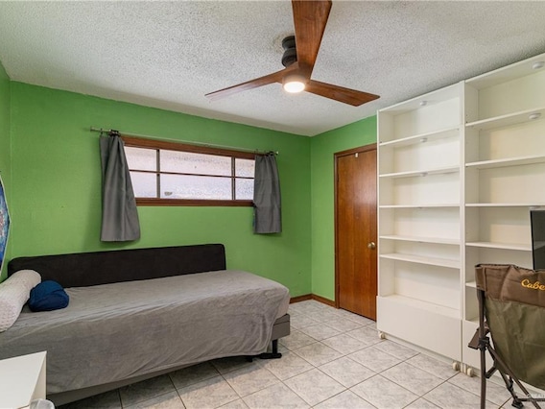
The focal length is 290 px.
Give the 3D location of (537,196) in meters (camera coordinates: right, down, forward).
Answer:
(2.10, -0.07, 2.26)

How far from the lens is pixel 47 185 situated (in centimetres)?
275

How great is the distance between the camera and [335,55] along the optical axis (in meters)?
2.18

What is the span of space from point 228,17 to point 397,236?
2.61 metres

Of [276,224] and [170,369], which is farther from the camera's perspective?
[276,224]

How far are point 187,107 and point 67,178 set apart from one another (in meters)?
1.42

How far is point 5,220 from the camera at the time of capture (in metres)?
2.37

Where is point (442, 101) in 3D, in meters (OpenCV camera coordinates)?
(1.70, -1.03, 2.87)

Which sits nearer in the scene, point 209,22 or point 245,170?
point 209,22

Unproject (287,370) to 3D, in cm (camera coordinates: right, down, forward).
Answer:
(13, 142, 247)

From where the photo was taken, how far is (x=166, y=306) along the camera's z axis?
2.20 m

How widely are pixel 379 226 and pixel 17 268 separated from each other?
3.49 meters

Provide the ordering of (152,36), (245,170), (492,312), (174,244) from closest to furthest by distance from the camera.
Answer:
(492,312)
(152,36)
(174,244)
(245,170)

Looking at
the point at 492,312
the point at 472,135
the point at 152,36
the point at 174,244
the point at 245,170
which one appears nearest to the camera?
the point at 492,312

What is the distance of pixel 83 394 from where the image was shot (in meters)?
1.91

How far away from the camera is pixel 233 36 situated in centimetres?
195

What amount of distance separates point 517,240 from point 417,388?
1.45m

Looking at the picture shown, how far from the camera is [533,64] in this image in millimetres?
2131

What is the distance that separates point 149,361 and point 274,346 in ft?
3.64

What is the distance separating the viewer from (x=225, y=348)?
2.39 meters

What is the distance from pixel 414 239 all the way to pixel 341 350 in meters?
1.31

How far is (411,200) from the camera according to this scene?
3204 millimetres

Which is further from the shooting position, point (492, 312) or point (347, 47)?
point (347, 47)
